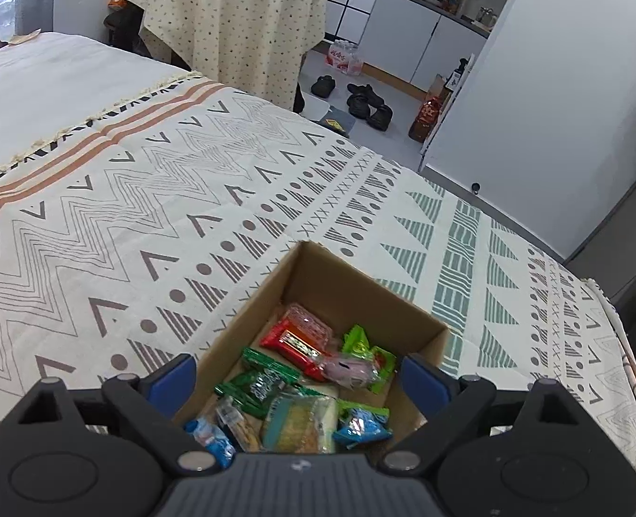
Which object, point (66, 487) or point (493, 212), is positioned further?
point (493, 212)

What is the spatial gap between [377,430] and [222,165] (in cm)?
41.5

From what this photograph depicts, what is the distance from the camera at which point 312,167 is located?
0.568 m

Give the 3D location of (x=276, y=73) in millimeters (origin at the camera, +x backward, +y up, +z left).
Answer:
(-858, 504, 106)

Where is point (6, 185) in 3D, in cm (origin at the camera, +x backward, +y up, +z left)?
(-33.6, 10.9, 43.1)

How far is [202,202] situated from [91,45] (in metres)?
0.761

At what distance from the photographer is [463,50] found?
2019mm

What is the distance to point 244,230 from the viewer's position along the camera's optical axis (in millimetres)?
416

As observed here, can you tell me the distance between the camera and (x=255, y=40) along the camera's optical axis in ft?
2.456

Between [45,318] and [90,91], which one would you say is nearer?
[45,318]

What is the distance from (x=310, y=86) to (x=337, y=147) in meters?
1.513

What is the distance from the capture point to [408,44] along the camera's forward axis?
7.114 feet

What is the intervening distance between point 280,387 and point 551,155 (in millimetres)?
1558

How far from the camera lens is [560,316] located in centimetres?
50.4

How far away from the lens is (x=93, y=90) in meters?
0.547

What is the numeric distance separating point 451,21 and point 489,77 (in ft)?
3.899

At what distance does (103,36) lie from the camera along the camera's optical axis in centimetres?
107.8

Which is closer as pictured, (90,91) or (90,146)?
(90,146)

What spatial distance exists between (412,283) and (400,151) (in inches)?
54.86

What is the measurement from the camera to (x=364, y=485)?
0.168 feet

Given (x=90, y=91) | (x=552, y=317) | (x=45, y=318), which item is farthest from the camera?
(x=90, y=91)

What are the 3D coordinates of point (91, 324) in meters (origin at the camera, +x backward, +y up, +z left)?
(-0.276, -0.060, 0.213)

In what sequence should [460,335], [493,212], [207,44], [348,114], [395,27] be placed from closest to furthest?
[460,335]
[207,44]
[493,212]
[348,114]
[395,27]
